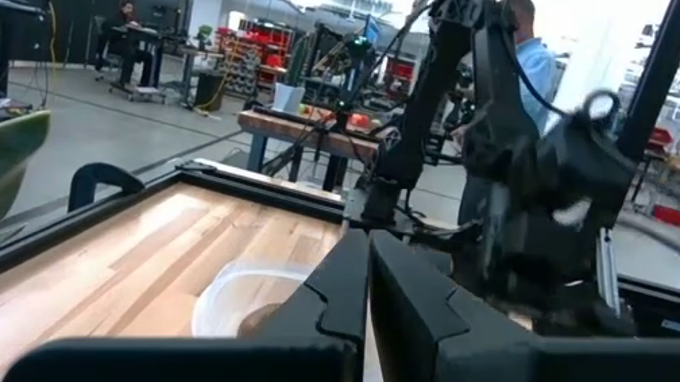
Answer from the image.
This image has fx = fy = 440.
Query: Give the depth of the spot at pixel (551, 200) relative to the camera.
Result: 40.7 centimetres.
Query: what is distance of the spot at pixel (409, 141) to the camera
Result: 70.9 centimetres.
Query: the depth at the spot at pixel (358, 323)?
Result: 6.3 centimetres.
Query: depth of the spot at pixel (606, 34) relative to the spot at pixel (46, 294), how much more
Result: 363.6 centimetres.
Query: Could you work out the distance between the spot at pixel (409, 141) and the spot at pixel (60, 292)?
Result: 51.4 centimetres.
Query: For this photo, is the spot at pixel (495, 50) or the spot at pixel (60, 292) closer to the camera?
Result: The spot at pixel (60, 292).
